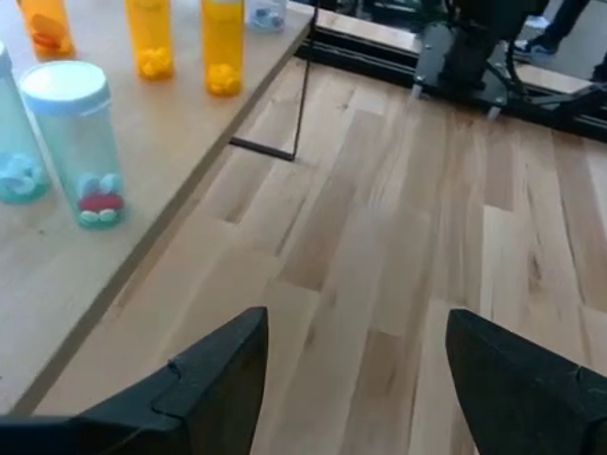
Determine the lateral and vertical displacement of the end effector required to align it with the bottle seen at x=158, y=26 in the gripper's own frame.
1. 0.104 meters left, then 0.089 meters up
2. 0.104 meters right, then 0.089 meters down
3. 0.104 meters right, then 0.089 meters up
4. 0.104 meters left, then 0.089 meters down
1. 0.104 meters left, then 0.089 meters up

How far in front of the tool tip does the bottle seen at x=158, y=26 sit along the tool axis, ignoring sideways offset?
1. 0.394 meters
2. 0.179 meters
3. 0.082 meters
2. 0.179 meters

